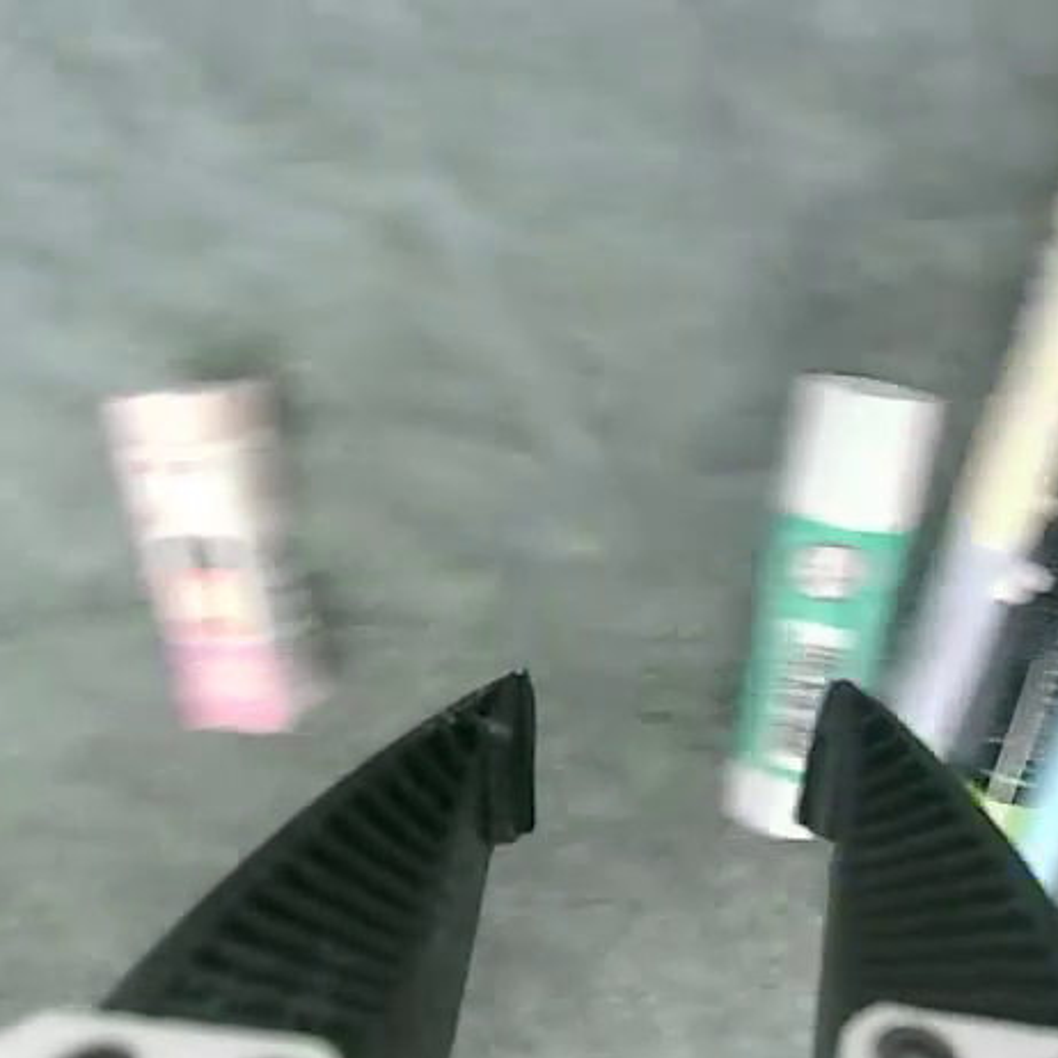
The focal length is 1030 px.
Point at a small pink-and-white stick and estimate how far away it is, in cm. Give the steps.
Location: (211, 562)
Edges: (187, 387), (237, 731)
Apparent size = √((237 − 187)² + (731 − 387)²) = 348 px
True size ≈ 6.0 cm
Depth = focal length × true size / apparent size = 1030 × 6.0 / 348 = 17.8 cm
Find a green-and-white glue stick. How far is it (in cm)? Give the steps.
Location: (832, 594)
Edges: (757, 595), (889, 622)
Apparent size = √((889 − 757)² + (622 − 595)²) = 135 px
True size ≈ 2.4 cm
Depth = focal length × true size / apparent size = 1030 × 2.4 / 135 = 18.3 cm
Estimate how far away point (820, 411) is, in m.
0.171
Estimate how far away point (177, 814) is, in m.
0.205
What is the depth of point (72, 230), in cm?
16.7
